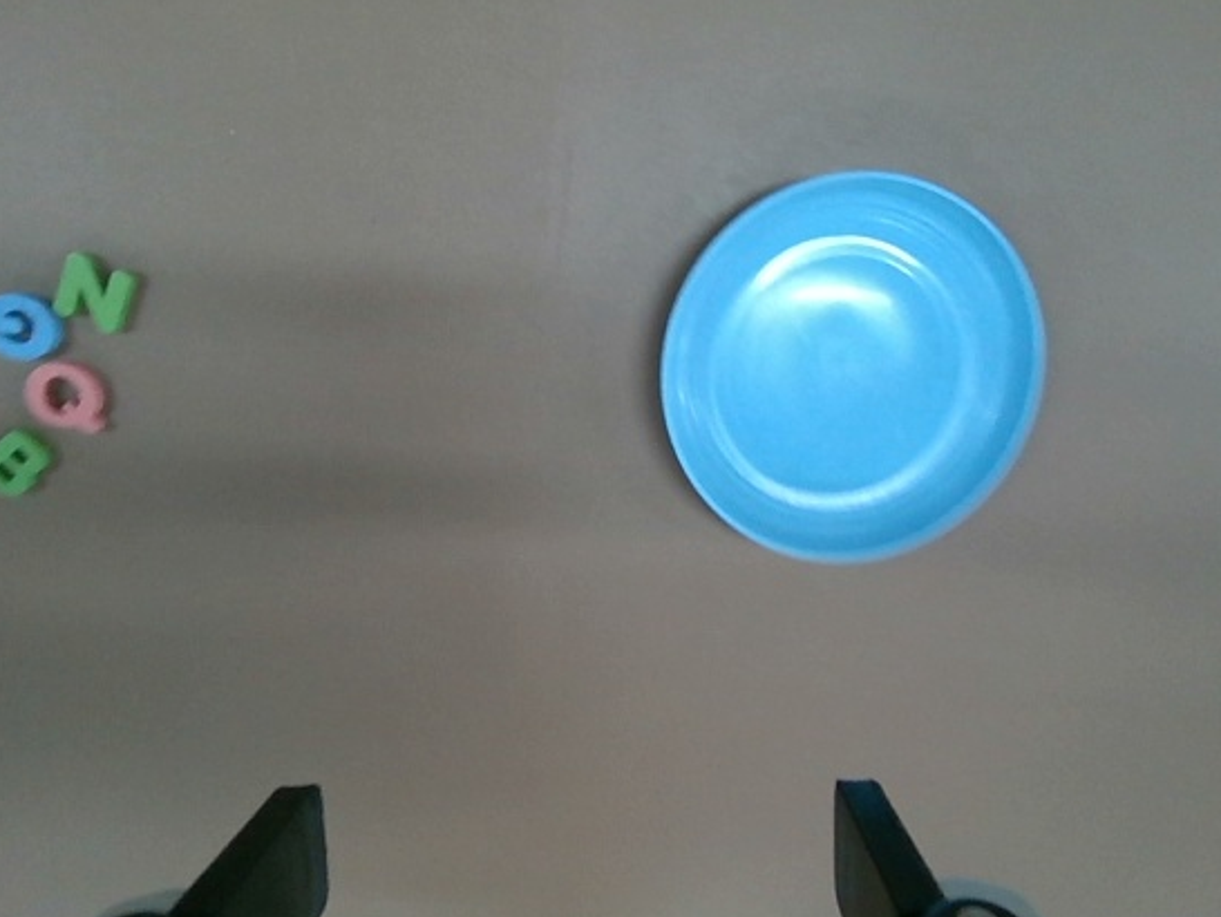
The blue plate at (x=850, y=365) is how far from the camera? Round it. Its depth is about 18in.
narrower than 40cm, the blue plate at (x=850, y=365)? yes
